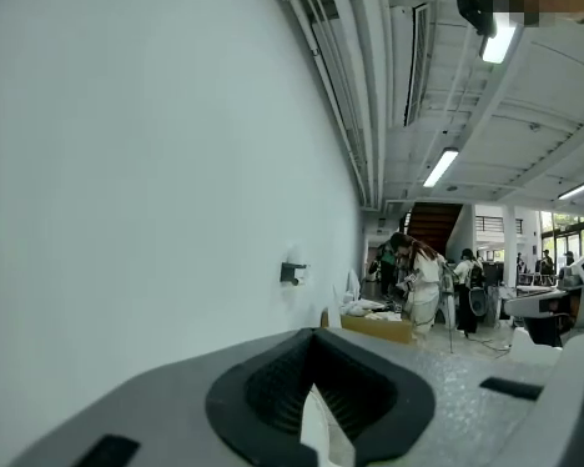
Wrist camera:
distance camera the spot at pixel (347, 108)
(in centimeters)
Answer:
162.1 cm
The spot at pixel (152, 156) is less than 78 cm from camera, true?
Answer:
yes
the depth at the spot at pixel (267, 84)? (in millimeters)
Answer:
724 mm
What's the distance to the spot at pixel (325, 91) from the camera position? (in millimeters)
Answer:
1515 mm
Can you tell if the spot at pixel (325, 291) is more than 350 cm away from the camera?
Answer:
no
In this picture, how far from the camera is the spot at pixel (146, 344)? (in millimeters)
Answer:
350 mm
